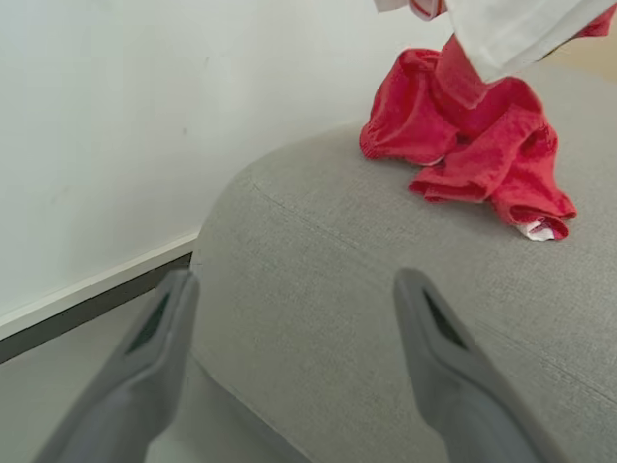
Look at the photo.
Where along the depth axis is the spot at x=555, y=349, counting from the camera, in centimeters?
It's about 34 centimeters away.

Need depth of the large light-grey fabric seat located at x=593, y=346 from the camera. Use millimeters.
About 338 millimeters.

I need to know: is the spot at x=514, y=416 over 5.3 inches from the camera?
No

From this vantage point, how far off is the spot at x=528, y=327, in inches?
Approximately 14 inches.

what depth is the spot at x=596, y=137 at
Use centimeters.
Somewhere near 63 centimeters.

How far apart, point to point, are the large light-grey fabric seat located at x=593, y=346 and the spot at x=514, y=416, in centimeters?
Around 32 centimeters.

